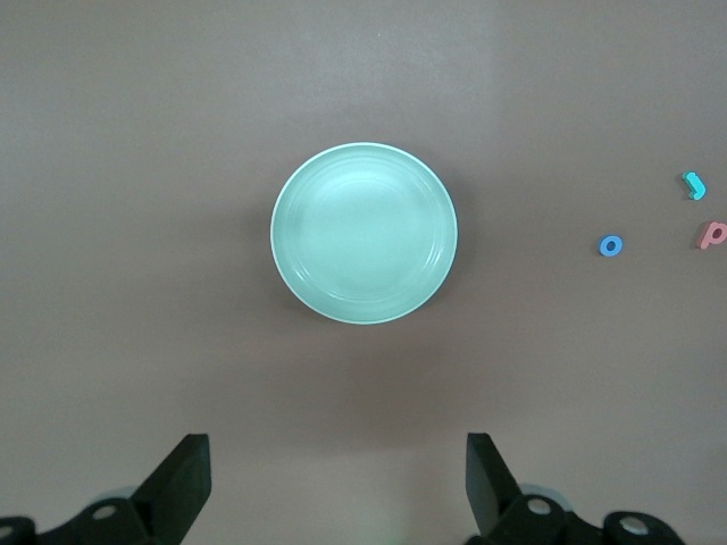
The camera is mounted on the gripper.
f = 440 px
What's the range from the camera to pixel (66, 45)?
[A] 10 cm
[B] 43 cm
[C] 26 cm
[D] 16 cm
[B]
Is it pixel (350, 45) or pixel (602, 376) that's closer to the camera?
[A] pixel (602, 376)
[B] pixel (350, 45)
[B]
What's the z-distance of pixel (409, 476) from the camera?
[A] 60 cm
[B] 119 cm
[A]
